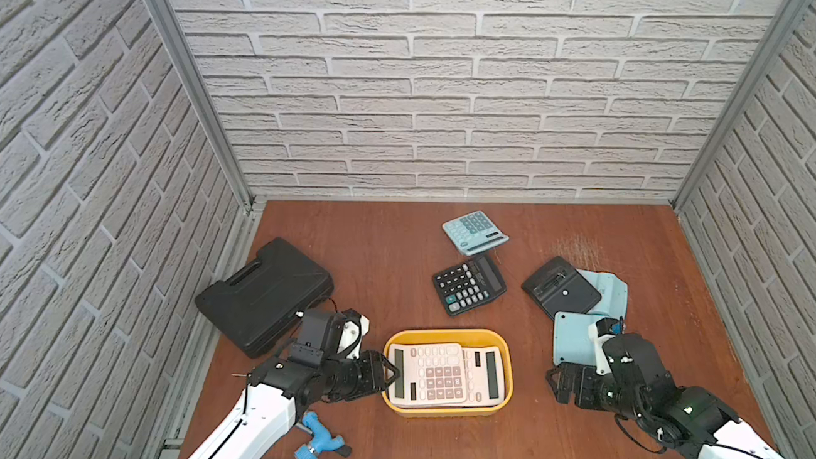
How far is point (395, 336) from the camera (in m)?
0.903
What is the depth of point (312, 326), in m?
0.655
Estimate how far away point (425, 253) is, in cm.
112.2
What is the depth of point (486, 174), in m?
1.209
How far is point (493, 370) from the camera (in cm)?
89.2
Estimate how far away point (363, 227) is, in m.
1.172
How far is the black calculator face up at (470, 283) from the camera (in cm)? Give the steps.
Opposite edges: (442, 297), (498, 269)
Real size ≈ 14.6 cm
Size in pixels = √((498 − 442)² + (297 − 269)²) = 63 px
Focal length ≈ 450 px
Distance = focal length × real size ÷ size in pixels = 450 × 14.6 ÷ 63 = 104.3 cm
